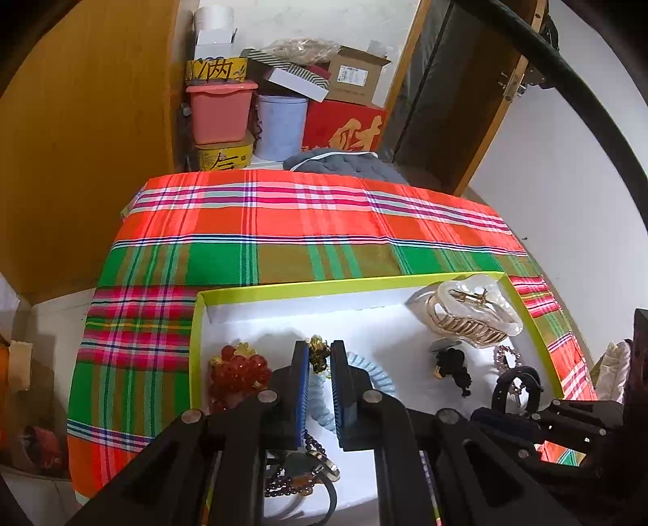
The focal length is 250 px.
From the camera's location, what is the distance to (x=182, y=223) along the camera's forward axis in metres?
0.200

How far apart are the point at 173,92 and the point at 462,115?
189.3cm

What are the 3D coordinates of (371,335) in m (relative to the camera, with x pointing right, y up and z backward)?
(0.035, -0.037, -0.170)

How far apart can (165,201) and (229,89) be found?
1.901 ft

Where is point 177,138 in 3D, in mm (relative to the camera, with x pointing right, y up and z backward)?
(-373, 374, -486)

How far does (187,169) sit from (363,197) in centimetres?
62.4

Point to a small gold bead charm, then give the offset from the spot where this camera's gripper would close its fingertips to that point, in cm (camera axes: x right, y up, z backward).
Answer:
[318,356], offset (-0.1, -0.7, -0.5)

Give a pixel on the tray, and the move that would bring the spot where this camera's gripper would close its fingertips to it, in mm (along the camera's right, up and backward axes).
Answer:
(283, 290), offset (-22, 30, -15)

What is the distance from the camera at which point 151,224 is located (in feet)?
0.627

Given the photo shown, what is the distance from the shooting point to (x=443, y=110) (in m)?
1.366

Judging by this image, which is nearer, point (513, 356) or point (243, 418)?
point (243, 418)

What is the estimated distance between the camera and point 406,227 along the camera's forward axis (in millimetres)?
265

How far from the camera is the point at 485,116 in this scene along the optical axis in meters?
1.166

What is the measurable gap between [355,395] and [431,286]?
13.1 centimetres

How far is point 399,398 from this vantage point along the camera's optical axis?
0.144m

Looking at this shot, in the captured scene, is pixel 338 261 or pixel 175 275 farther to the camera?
pixel 338 261

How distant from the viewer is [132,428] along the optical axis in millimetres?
94

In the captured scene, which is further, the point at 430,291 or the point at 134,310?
the point at 430,291

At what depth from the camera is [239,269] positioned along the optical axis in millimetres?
183
